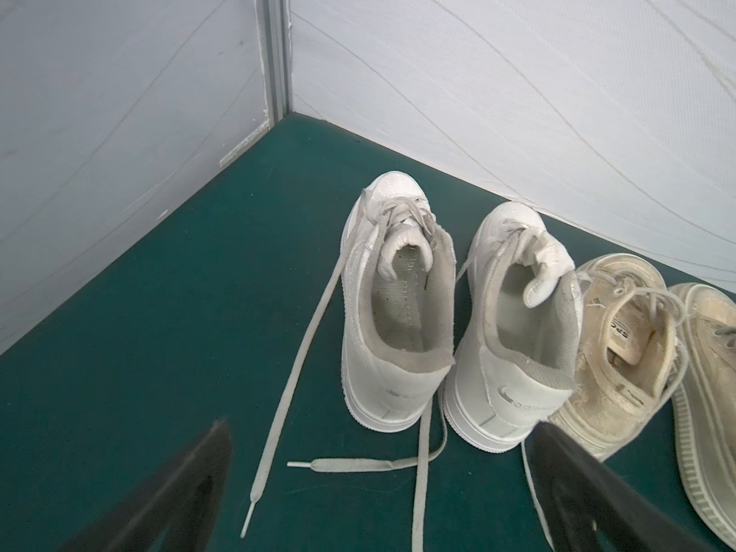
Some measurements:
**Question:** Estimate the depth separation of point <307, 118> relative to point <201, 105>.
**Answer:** Approximately 4.6 in

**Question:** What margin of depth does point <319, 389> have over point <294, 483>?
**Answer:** Approximately 1.5 in

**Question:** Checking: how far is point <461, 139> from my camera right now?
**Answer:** Approximately 17.1 in

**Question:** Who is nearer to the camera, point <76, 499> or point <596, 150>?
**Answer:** Point <76, 499>

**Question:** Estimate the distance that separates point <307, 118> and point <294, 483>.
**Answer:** Approximately 18.8 in

